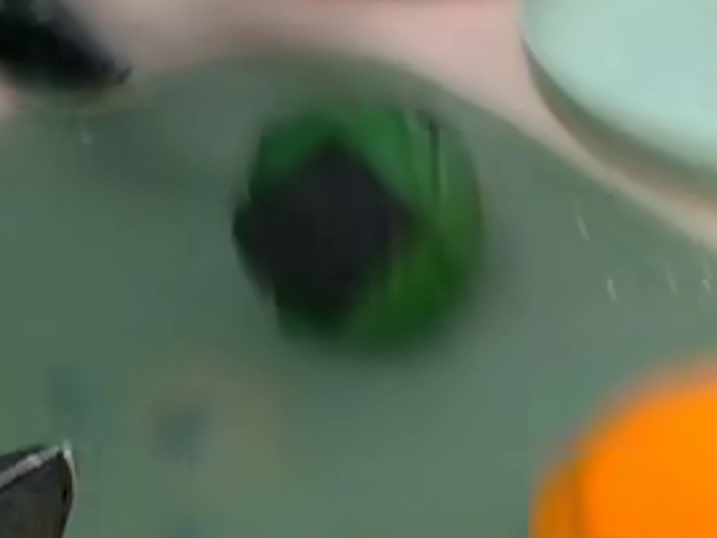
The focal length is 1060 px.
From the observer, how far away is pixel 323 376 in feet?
0.852

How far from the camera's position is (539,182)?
0.326m

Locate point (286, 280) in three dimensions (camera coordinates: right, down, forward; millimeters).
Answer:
(-17, 3, 246)

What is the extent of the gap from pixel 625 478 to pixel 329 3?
0.296m

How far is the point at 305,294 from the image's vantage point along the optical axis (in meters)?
0.246

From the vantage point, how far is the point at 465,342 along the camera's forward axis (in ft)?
0.884

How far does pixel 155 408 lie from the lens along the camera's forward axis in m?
0.251

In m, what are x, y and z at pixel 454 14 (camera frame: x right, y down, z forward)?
(0.037, -0.097, 0.420)

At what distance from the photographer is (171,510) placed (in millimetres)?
227

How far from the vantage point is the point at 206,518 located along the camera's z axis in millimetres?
225

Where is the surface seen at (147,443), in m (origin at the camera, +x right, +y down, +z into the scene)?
(-0.049, 0.041, 0.242)

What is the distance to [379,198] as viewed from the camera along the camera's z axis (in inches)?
9.34

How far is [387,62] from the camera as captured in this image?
385mm
